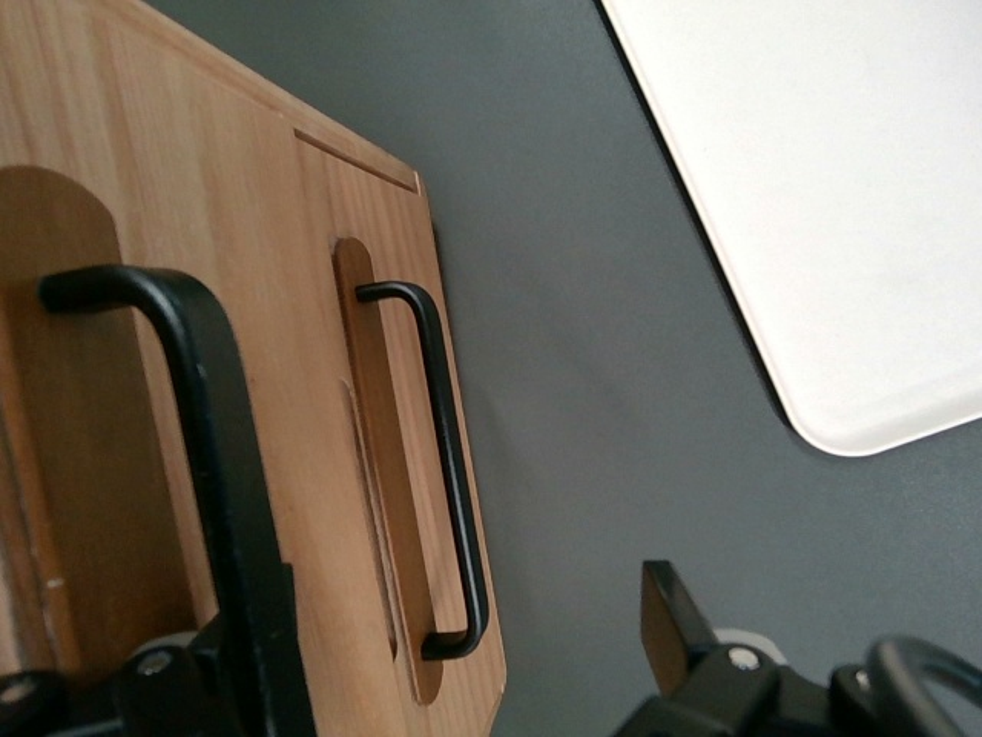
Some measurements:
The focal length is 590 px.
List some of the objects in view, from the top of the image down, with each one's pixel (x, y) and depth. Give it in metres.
wooden cabinet: [126, 137], 0.145 m
white tray: [827, 152], 0.319 m

